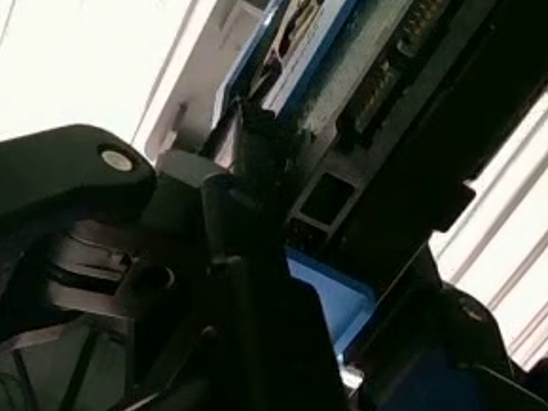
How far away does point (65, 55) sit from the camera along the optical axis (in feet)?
1.629

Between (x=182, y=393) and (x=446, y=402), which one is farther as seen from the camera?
(x=446, y=402)

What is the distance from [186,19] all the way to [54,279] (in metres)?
0.398

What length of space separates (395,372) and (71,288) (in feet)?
0.179

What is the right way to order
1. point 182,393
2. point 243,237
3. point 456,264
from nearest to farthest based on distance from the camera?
point 182,393 < point 243,237 < point 456,264

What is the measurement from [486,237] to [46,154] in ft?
1.608

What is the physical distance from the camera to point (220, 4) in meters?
0.474

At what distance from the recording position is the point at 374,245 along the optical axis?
124mm

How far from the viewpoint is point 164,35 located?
19.20 inches

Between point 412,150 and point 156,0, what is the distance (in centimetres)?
39.2

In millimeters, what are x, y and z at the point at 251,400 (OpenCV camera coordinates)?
(-2, 20, 76)

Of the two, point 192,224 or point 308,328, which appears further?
point 192,224

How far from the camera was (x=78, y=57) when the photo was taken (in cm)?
49.7

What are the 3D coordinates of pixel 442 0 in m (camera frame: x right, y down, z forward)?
(0.025, -0.030, 0.110)

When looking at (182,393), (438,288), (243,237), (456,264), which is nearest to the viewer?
(182,393)

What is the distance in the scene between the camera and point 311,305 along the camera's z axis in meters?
0.095

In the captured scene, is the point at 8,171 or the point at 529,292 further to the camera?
the point at 529,292

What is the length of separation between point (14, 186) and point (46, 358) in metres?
1.673

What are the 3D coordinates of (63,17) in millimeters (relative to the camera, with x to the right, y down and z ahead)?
(-135, -120, 484)

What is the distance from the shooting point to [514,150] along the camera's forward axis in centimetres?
51.9

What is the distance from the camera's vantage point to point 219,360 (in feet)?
0.284

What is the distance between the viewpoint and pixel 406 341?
0.414 ft

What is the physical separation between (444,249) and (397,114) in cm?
45.8
